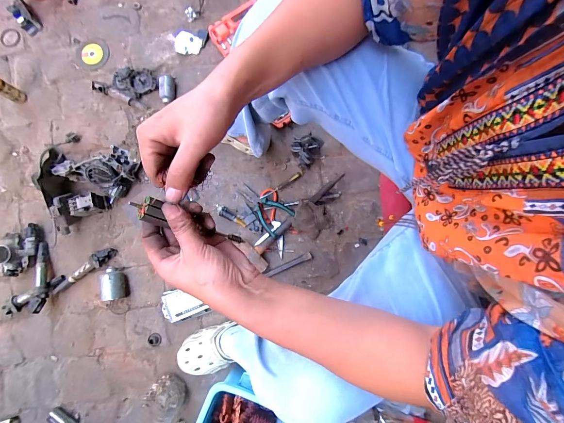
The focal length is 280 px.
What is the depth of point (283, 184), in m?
0.785
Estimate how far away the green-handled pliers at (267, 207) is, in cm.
78.7
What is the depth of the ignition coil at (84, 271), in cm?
78.1
